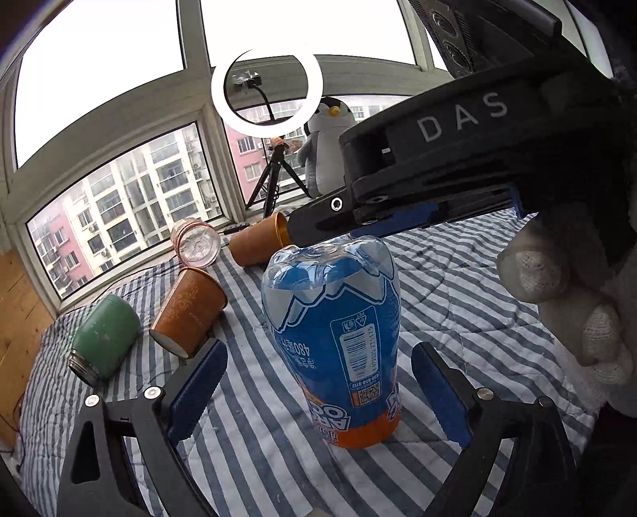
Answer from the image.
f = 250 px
How far away does the striped bed at x=458, y=302 sit from the point where this was shot?
A) 4.8 inches B) 8.9 inches
B)

How much distance separates the camera from the blue plastic cup at x=335, y=342?
A) 3.5 inches B) 2.2 inches C) 1.4 inches
A)

Depth estimate for the spot at pixel x=297, y=64, please.
A) 117.1 inches B) 35.3 inches C) 19.4 inches D) 64.3 inches
C)

Is distance camera to the spot at pixel x=461, y=230 smaller than 20 inches?
A) Yes B) No
A)

